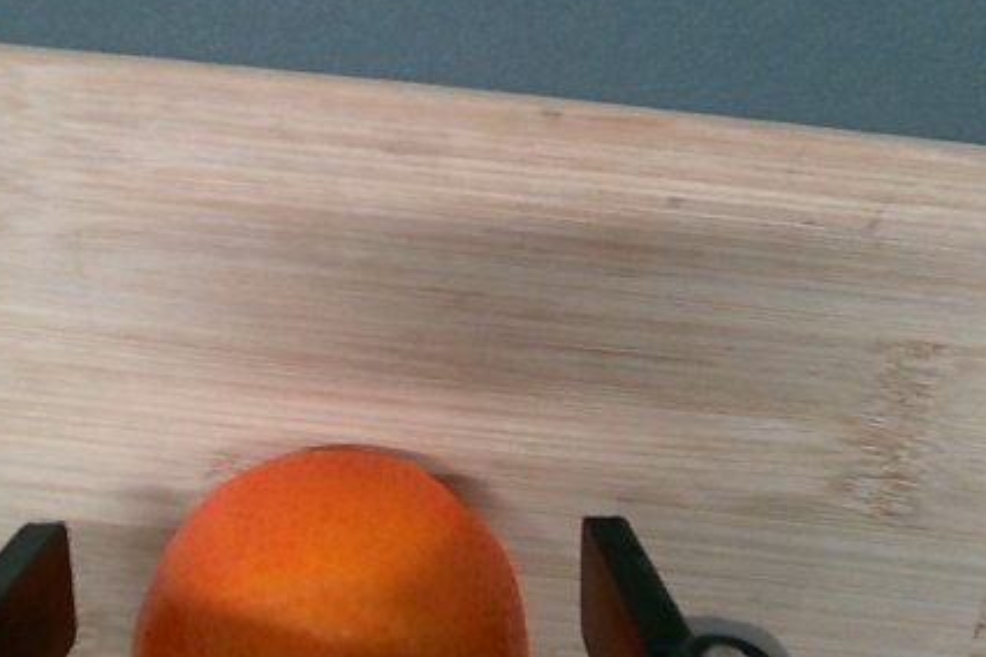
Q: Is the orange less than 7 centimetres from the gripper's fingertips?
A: Yes.
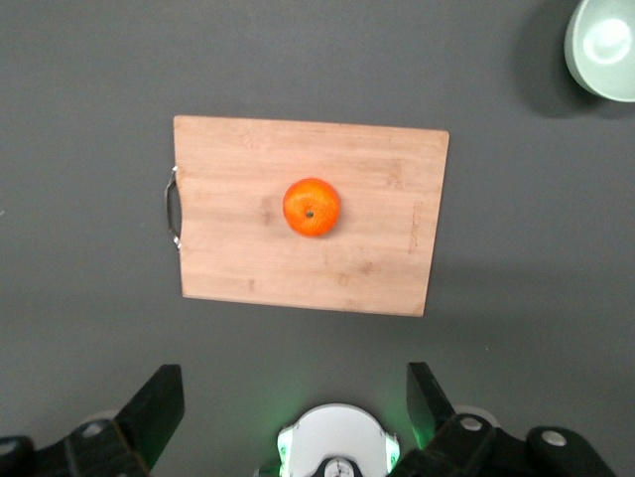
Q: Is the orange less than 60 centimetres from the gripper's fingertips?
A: Yes.
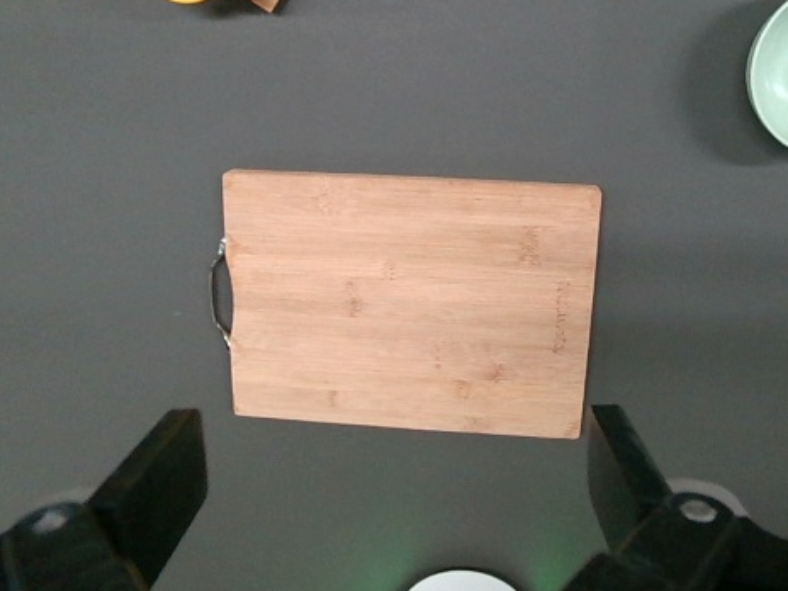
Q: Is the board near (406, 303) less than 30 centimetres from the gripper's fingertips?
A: No.
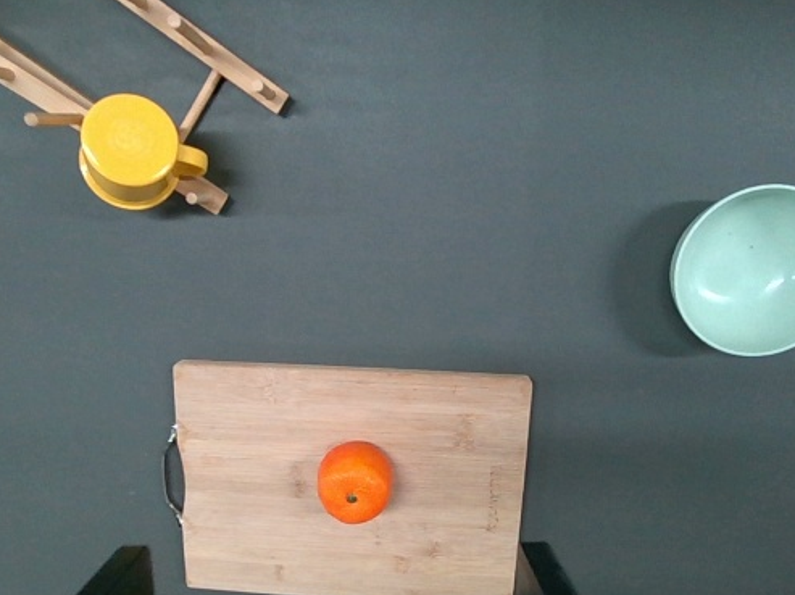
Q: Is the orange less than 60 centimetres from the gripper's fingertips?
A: Yes.
